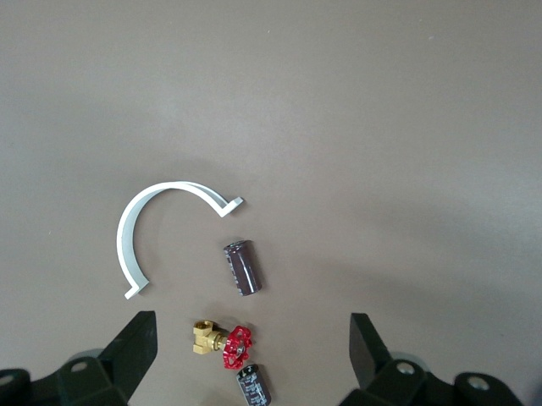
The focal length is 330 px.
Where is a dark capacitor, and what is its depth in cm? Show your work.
Pixel: (241, 267)
Edges: (235, 242), (253, 293)
Span in the image = sqrt((253 - 235)^2 + (293 - 242)^2) = 54 px
Actual span: about 6.4 cm
Distance from the camera = focal length * actual span / span in the image = 330 * 6.4 / 54 = 39.1 cm
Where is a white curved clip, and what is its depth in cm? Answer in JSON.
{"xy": [126, 230], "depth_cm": 42.2}
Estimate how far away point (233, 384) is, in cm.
43.7
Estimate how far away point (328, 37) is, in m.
0.366
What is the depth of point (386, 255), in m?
0.381
